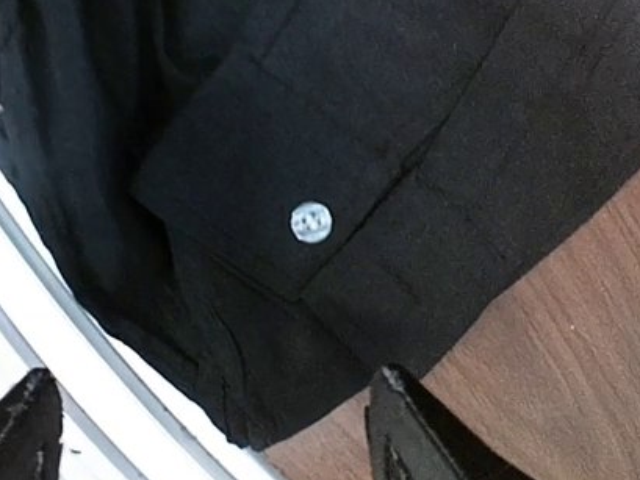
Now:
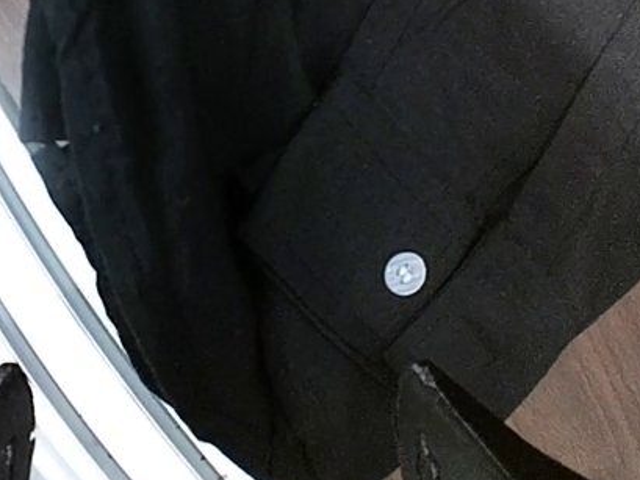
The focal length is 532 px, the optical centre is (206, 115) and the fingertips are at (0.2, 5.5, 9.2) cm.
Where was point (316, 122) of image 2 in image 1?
[204, 95]
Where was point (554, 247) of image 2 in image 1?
[475, 195]
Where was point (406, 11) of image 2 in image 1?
out of view
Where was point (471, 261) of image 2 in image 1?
[384, 209]
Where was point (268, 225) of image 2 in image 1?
[158, 185]
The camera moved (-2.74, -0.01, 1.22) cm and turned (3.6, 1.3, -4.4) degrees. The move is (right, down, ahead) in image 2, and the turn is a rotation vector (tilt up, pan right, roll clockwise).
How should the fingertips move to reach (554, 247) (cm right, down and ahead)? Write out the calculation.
In image 1: (475, 195)
Lens distortion: too large to triangulate
Estimated depth ≈ 12.8 cm
Right of the camera ≈ 10.1 cm
Down from the camera ≈ 3.8 cm
From the fingertips = (right, down, depth) - fingertips = (10.1, 3.8, 12.8) - (0.2, 5.5, 9.2) = (9.9, -1.7, 3.6) cm
Between the fingers? no
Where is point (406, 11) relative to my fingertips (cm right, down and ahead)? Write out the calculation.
In image 1: out of view, so can't triangulate
Estimated depth ≈ 14.5 cm
Right of the camera ≈ 5.8 cm
Down from the camera ≈ -3.0 cm
From the fingertips = (right, down, depth) - fingertips = (5.8, -3.0, 14.5) - (0.2, 5.5, 9.2) = (5.6, -8.5, 5.3) cm
Between the fingers? no
